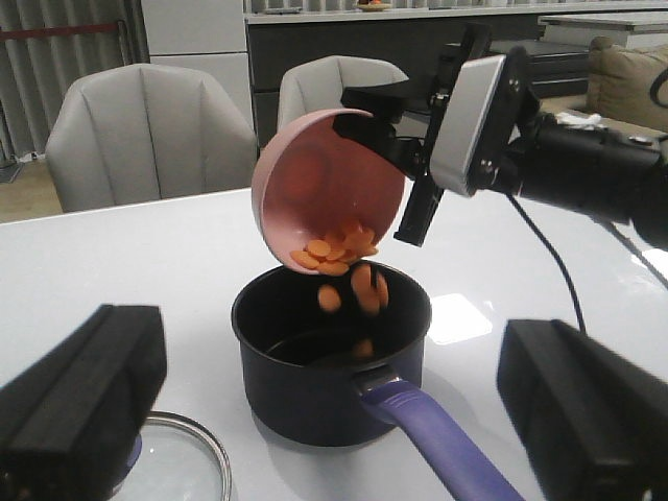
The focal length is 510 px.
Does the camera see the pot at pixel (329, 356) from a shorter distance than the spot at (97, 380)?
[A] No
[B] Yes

A

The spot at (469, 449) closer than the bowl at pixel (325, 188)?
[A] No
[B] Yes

B

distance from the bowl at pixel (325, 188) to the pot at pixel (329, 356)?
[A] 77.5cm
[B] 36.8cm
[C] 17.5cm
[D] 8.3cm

C

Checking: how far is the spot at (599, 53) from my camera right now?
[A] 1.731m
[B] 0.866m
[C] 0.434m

A

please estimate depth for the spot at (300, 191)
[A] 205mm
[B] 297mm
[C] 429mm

C

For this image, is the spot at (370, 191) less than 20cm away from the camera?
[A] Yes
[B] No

B

